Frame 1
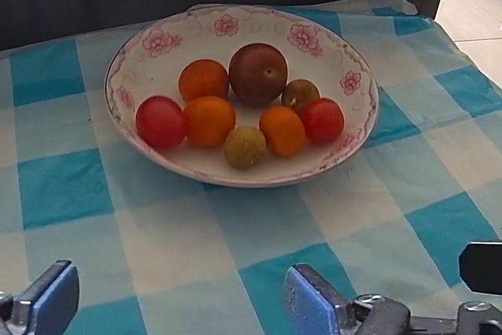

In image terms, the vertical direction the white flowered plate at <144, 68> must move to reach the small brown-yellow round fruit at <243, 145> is down.
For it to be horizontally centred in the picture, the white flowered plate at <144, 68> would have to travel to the right.
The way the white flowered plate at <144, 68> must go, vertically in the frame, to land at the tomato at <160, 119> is down.
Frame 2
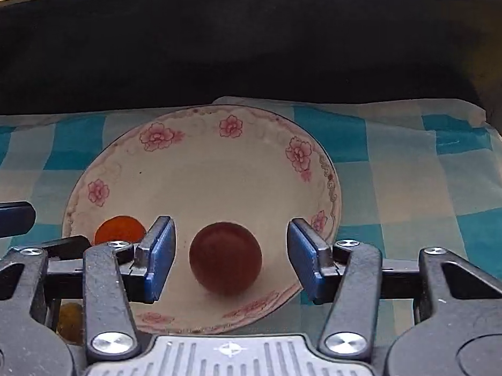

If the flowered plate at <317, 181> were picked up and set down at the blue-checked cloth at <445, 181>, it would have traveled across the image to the right.
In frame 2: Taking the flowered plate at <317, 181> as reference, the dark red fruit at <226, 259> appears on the left side in the photo.
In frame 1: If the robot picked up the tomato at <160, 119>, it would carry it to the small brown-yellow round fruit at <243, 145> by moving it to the right in the frame.
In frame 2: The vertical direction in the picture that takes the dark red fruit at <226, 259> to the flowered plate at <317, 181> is up.
